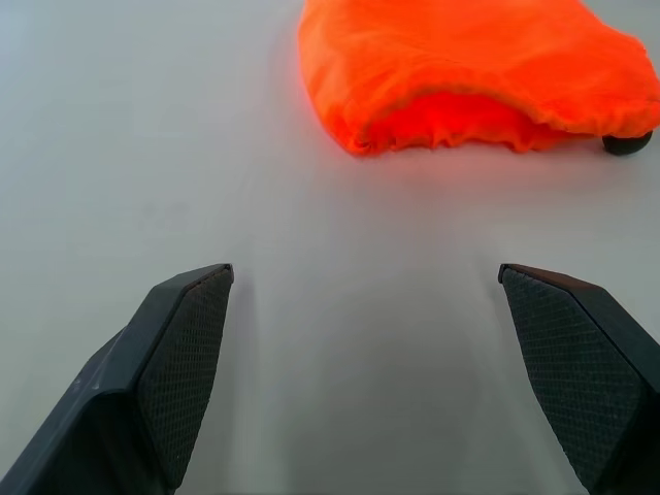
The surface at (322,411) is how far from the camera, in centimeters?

9.6 cm.

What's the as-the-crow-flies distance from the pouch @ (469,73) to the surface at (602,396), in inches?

4.2 in.

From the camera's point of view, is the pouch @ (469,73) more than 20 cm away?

No.

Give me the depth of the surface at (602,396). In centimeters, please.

6.4 cm.

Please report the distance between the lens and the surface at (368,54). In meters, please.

0.145 m.

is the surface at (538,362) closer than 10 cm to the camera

Yes.

